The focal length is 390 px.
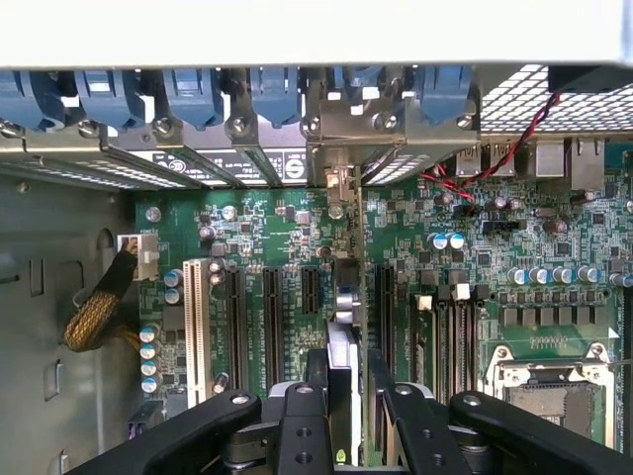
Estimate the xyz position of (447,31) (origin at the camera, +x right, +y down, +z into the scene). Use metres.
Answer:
(0.021, -0.034, 0.063)

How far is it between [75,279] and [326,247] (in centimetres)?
12.2

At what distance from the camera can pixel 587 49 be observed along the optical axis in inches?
2.51

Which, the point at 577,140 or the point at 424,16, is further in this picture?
the point at 577,140

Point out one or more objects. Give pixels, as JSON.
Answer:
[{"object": "gpu", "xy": [342, 331]}]

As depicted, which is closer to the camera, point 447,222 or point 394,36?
point 394,36

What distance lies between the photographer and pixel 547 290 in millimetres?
219

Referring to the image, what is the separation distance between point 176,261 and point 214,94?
14.0cm

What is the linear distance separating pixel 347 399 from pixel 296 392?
29 millimetres

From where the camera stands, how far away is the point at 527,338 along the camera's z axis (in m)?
0.22

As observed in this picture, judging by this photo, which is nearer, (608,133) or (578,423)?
(608,133)

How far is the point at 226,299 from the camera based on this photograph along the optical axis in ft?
0.70

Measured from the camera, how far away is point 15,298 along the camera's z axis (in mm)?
136

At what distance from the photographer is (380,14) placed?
0.06m

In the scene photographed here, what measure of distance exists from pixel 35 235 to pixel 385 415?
14.1 centimetres

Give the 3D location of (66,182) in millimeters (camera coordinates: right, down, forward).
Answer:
(-102, -24, 158)

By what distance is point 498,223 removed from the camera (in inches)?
8.37

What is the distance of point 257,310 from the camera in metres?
0.22
